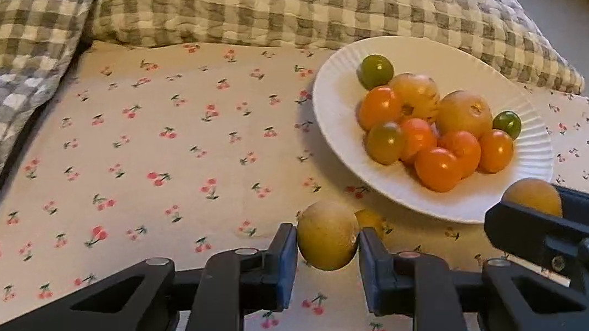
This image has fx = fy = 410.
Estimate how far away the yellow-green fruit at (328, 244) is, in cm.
15.8
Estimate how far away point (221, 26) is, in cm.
39.3
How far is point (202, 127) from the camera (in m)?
0.330
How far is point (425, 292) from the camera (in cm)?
8.2
